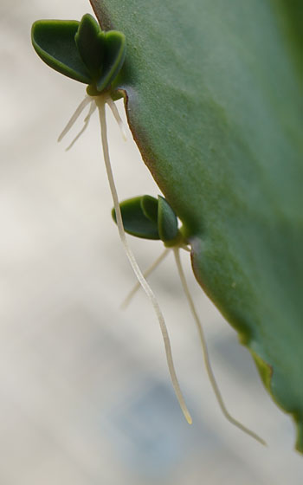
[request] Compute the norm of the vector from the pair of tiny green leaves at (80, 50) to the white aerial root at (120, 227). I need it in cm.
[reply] 1.3 centimeters
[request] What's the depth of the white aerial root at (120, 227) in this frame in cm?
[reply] 7.7 centimeters
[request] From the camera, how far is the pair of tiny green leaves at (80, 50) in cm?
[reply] 7.3 centimeters
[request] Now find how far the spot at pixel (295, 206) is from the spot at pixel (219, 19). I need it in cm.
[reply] 1.6 centimeters
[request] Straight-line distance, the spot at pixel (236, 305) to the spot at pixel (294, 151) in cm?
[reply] 2.1 centimeters
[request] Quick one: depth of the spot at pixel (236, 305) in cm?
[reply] 7.4 centimeters
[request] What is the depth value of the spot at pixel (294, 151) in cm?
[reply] 8.9 centimeters
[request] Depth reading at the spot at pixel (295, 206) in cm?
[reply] 8.5 centimeters
